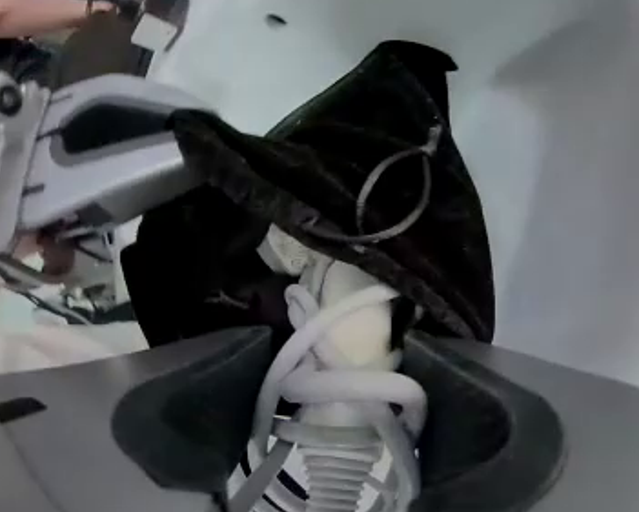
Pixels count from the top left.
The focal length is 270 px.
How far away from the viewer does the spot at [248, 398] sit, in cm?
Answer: That's 8.8 centimetres.
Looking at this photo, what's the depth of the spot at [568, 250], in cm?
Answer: Looks like 12.4 centimetres.
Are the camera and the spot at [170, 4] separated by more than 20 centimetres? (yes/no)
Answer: Yes
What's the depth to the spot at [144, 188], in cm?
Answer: About 11.2 centimetres from the camera.
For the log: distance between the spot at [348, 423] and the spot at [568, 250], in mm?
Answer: About 147 millimetres, straight-line.
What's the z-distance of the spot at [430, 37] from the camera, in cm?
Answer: 13.8 centimetres from the camera.
